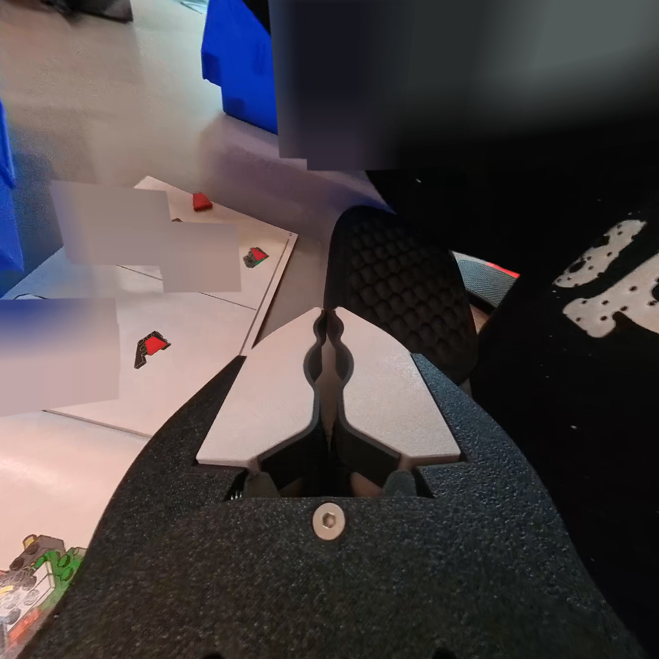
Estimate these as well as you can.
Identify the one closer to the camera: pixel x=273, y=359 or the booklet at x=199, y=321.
That would be pixel x=273, y=359.
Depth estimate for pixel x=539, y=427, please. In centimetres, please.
17.6 cm, roughly.
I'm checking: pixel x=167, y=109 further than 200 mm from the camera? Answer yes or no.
yes
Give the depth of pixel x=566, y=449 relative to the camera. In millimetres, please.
Roughly 160 mm.
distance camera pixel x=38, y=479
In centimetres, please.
I'd estimate 10.5 cm.
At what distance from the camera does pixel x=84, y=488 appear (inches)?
The depth is 4.2 in.
